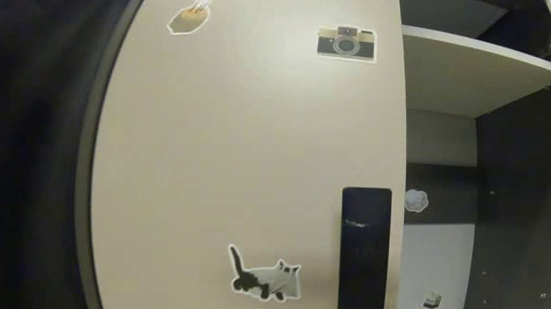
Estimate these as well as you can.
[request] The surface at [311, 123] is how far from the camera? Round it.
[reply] Approx. 21 cm
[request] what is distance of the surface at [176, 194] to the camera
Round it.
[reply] Approx. 21 cm
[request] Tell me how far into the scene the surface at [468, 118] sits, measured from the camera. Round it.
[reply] Approx. 49 cm
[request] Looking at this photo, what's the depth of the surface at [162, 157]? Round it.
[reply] Approx. 21 cm
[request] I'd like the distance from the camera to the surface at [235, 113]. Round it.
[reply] Approx. 21 cm
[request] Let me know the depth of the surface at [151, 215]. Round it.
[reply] Approx. 21 cm
